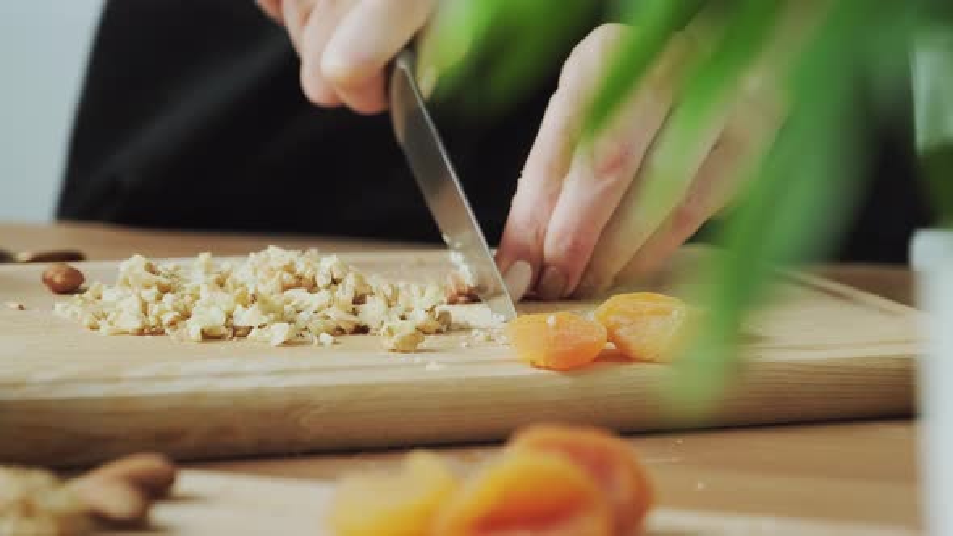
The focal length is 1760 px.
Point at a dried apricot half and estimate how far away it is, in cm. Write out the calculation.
Location: (556, 339)
Opposite edges: (506, 335), (604, 343)
Size in pixels = sqrt((604 - 506)^2 + (343 - 335)^2) = 98 px
True size ≈ 3.1 cm
Depth = focal length * true size / size in pixels = 1760 * 3.1 / 98 = 55.7 cm
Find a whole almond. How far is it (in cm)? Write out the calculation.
Location: (125, 488)
Opposite edges: (83, 501), (175, 472)
Size in pixels = sqrt((175 - 83)^2 + (501 - 472)^2) = 96 px
True size ≈ 2.5 cm
Depth = focal length * true size / size in pixels = 1760 * 2.5 / 96 = 45.8 cm
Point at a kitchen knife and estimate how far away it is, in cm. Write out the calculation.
Location: (445, 189)
Opposite edges: (396, 60), (503, 318)
Size in pixels = sqrt((503 - 396)^2 + (318 - 60)^2) = 279 px
True size ≈ 11.1 cm
Depth = focal length * true size / size in pixels = 1760 * 11.1 / 279 = 70.0 cm
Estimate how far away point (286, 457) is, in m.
0.523
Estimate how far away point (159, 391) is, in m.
0.527
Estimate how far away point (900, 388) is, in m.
0.573
